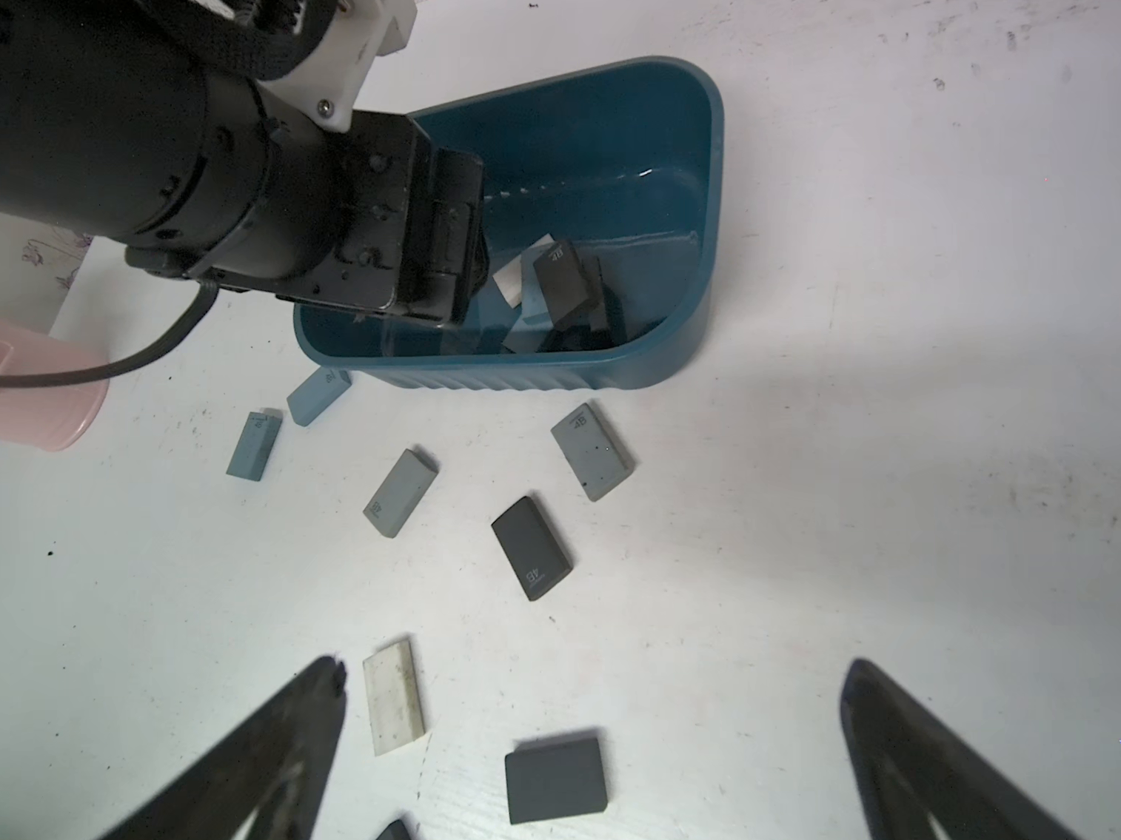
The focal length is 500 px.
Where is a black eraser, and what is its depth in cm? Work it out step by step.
Location: (541, 565)
Opposite edges: (508, 509), (552, 587)
Apparent size = √((552 - 508)² + (587 - 509)²) = 90 px
Physical size ≈ 4.5 cm
Depth = focal length · physical size / apparent size = 500 · 4.5 / 90 = 25.0 cm
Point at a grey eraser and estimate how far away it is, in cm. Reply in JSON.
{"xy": [393, 503], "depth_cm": 29.8}
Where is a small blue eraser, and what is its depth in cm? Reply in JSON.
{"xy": [260, 432], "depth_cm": 35.7}
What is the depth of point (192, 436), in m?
0.395
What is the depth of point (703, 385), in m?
0.264
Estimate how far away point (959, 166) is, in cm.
25.6
